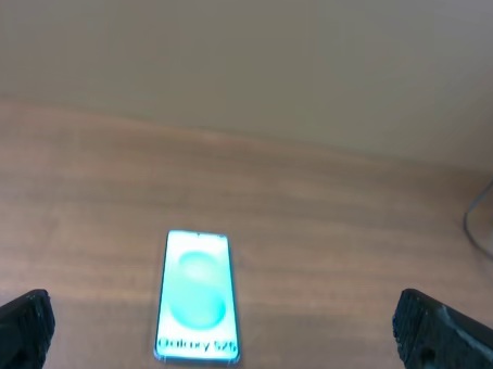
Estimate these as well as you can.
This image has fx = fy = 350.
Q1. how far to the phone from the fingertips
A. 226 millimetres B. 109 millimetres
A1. A

